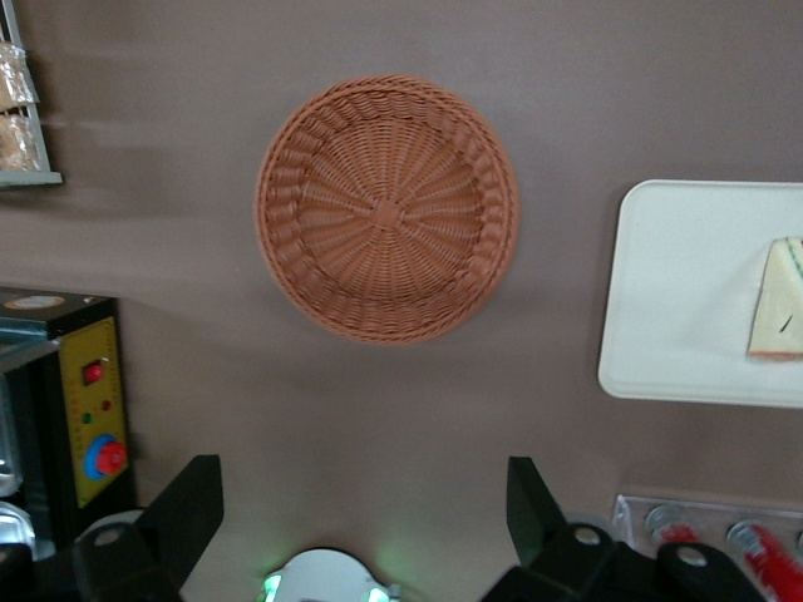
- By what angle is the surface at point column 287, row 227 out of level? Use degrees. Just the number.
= 54
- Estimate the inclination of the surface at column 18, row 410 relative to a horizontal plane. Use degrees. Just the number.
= 10
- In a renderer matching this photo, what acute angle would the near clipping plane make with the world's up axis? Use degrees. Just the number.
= 75
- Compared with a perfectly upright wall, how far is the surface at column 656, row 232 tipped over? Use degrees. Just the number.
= 90
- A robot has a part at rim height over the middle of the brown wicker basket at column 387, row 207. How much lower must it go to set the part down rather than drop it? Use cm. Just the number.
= 4.6
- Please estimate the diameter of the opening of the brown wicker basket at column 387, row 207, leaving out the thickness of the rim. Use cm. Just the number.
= 27.4
